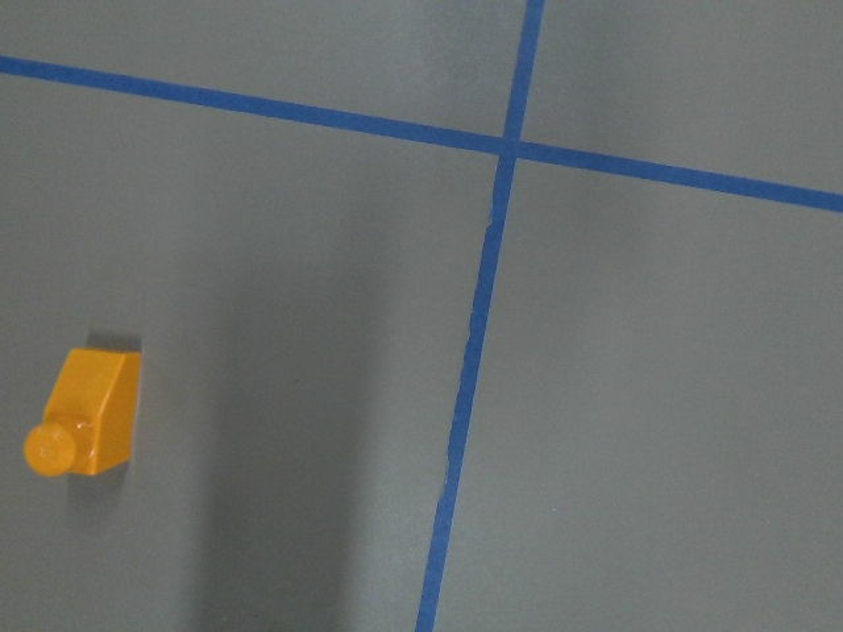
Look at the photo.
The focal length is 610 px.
[request] Give the true size of the orange block along its longest axis. (in centimetres)
[reply] Roughly 6.6cm at its longest.
